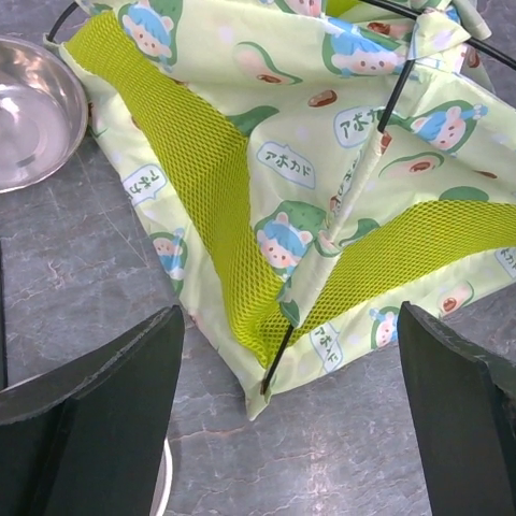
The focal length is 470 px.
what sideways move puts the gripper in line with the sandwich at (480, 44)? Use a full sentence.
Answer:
No sandwich in view, so I can't say.
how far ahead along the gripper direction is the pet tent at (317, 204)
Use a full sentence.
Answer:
The approach-axis offset between the TCP and the pet tent at (317, 204) is 12.4 cm.
